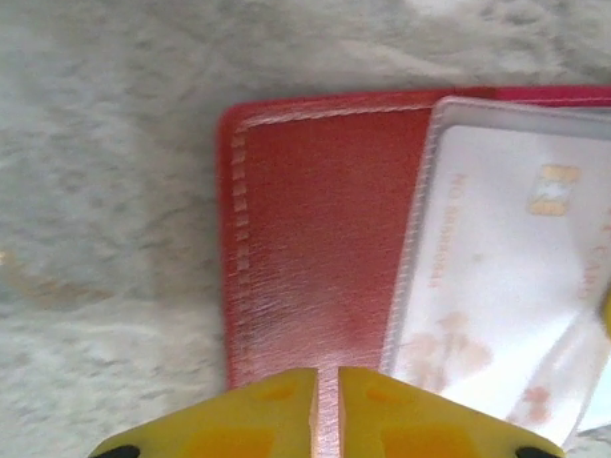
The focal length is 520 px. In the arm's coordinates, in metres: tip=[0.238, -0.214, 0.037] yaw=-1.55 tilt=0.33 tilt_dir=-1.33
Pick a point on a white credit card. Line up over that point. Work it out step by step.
White credit card: pixel (514, 252)
Going straight down, the gripper lands at: (296, 328)
Offset right in the image ≈ 0.049 m
Offset up in the image ≈ 0.012 m
Image right, in the arm's axes = (cos(yaw), sin(yaw)) = (cos(-1.55), sin(-1.55)) = (0.021, -1.000)
Image up, in the arm's axes = (-sin(yaw), cos(yaw)) = (1.000, 0.021)
Move = offset right × image right + offset up × image up = 0.049 × (0.021, -1.000) + 0.012 × (1.000, 0.021) = (0.013, -0.049) m
Goal = tip + move = (0.238, -0.214) + (0.013, -0.049) = (0.251, -0.263) m
Distance to move = √(0.013² + (-0.049)²) = 0.051 m
Already lined up (within 0.02 m)? 0.051 ≥ 0.02, so no
